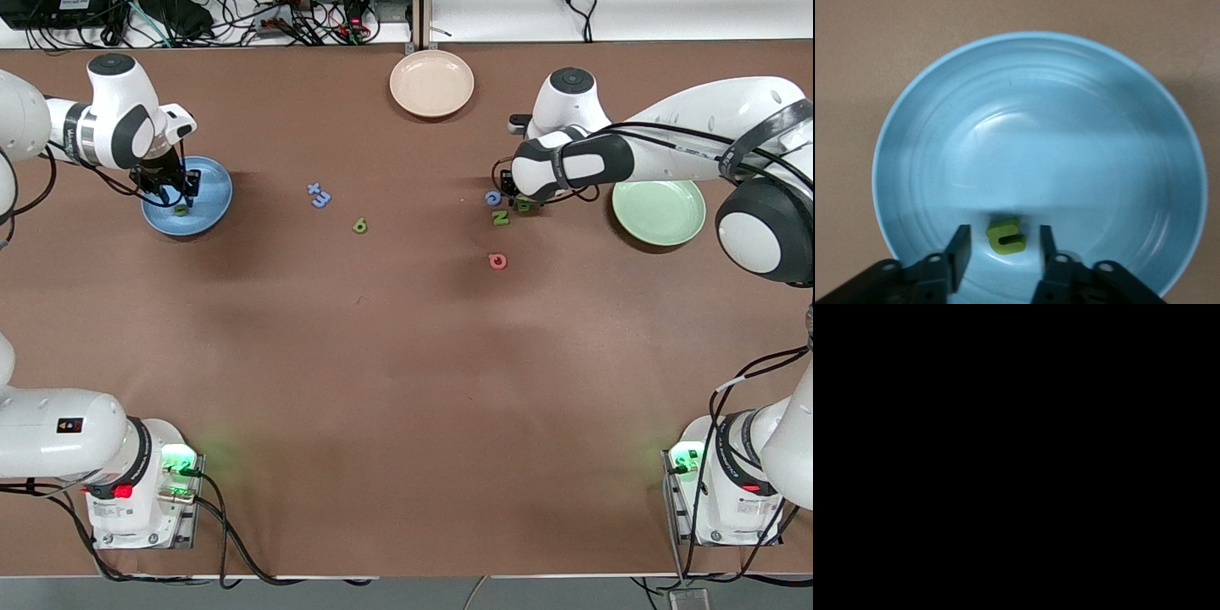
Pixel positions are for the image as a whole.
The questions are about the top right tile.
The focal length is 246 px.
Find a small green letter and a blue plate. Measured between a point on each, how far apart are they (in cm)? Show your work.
Small green letter: pixel (1006, 236), depth: about 16.9 cm
Blue plate: pixel (942, 159), depth: about 16.8 cm
Offset in the image plane: about 6.9 cm
Depth offset = 16.9 - 16.8 = 0.1 cm
Distance = sqrt(offset in the image plane^2 + depth offset^2) = sqrt(6.9^2 + 0.1^2) = 6.9 cm
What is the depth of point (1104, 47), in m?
0.119
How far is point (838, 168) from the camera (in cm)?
18.4
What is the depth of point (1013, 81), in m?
0.148
